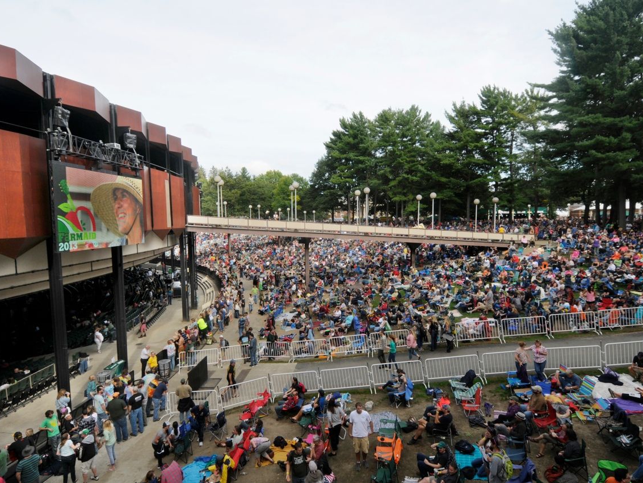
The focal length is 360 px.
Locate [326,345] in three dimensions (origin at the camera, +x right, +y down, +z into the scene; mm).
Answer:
(199, 4447, 15514)

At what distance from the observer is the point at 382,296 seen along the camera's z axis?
2114cm

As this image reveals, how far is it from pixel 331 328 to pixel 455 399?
7888mm

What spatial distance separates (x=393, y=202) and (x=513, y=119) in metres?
22.7

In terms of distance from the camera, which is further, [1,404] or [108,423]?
[1,404]

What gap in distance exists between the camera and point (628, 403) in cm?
902

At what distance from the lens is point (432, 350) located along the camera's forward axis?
13.7 m

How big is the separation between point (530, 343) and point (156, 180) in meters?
20.2

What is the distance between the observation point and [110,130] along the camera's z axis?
53.2ft

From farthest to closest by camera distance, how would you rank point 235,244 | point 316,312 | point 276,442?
1. point 235,244
2. point 316,312
3. point 276,442

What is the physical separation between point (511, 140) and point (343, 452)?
44021mm

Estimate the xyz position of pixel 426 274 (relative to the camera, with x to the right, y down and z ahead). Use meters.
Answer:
(7.38, 2.29, 25.47)

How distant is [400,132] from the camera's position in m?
45.8

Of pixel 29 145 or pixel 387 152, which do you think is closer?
pixel 29 145

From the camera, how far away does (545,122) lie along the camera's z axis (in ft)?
132

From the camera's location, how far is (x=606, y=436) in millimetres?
7854

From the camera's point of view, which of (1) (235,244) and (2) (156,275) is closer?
(2) (156,275)

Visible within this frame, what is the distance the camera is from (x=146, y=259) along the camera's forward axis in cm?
2582

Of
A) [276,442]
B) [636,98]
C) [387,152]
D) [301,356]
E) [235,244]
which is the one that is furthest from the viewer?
[235,244]

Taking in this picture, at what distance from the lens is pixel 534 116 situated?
140ft

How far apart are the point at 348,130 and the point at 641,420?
47172 mm

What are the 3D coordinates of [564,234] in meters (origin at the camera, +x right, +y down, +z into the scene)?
(19.73, -0.52, 29.34)

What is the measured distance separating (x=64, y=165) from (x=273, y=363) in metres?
10.5
